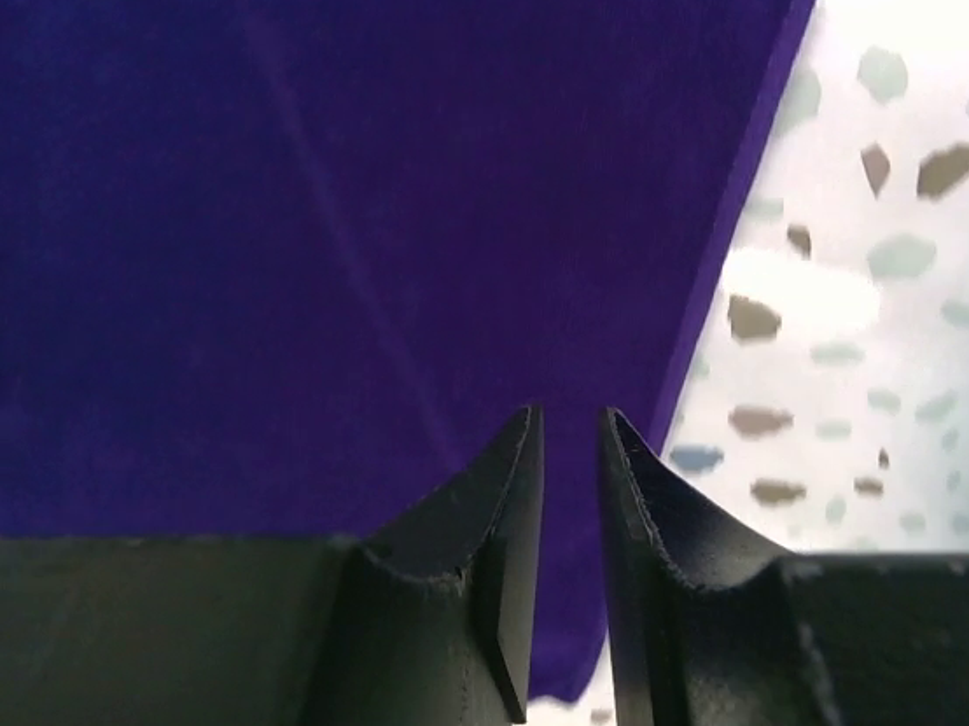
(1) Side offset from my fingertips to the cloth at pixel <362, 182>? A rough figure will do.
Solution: Left 6 cm
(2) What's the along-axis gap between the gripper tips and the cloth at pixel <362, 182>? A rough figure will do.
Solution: Approx. 9 cm
